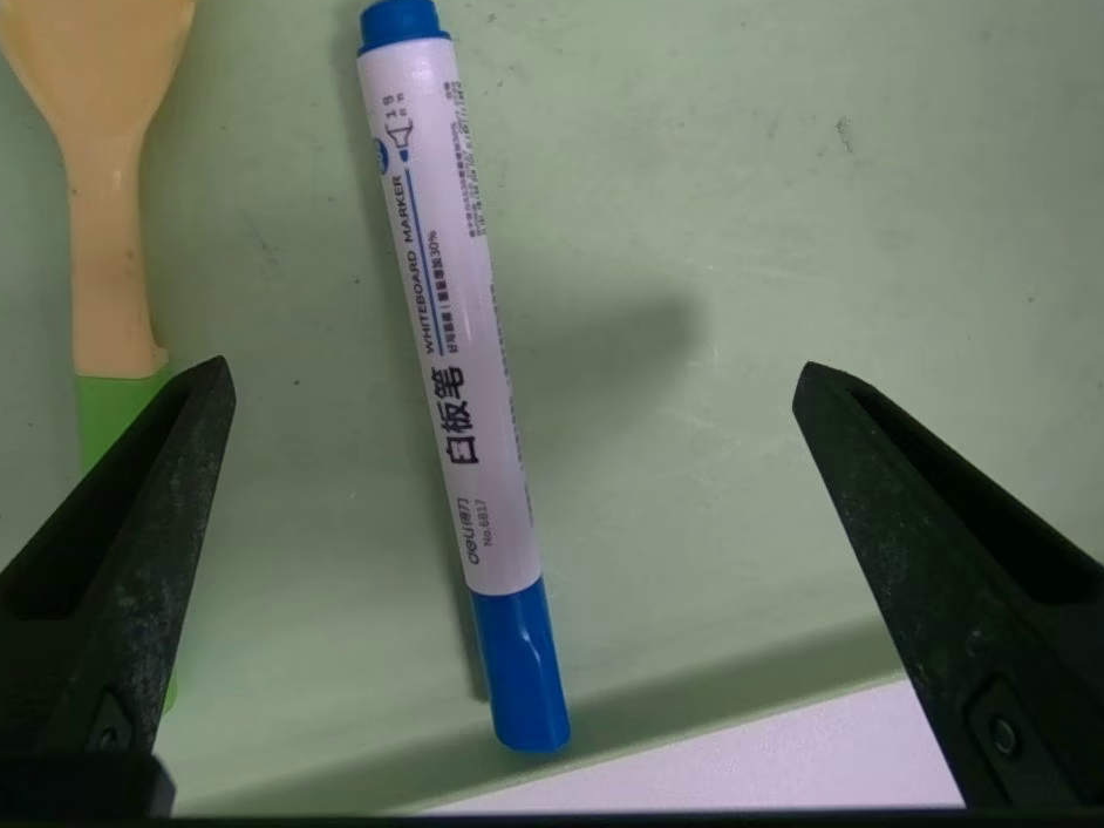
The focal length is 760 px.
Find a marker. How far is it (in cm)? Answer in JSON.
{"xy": [409, 73], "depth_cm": 12.1}
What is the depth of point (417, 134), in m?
0.123
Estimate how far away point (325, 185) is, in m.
0.140
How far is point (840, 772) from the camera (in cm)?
18.4
